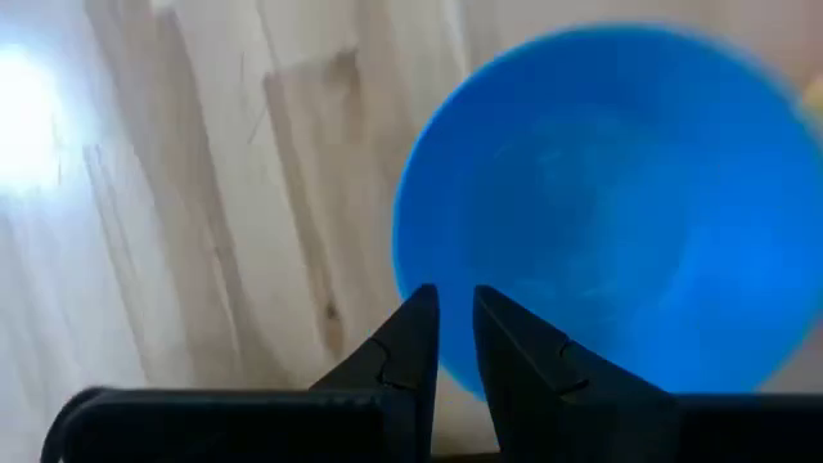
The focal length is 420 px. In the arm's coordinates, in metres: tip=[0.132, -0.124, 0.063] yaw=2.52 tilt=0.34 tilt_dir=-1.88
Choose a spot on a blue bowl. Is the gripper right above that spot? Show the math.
Blue bowl: at (610, 193)
Spot straight below the gripper: (455, 282)
Error right in the image ≈ 0.060 m
Error up in the image ≈ 0.033 m
Image right, in the arm's axes = (cos(yaw), sin(yaw)) = (cos(2.52), sin(2.52)) = (-0.813, 0.582)
Image up, in the arm's axes = (-sin(yaw), cos(yaw)) = (-0.582, -0.813)
Move = error right × image right + error up × image up = 0.060 × (-0.813, 0.582) + 0.033 × (-0.582, -0.813) = (-0.068, 0.008) m
New position = tip + move = (0.132, -0.124) + (-0.068, 0.008) = (0.064, -0.116) m
Length of the move = √((-0.068)² + 0.008²) = 0.068 m
Lined up (within 0.02 m)? 0.068 ≥ 0.02, so no
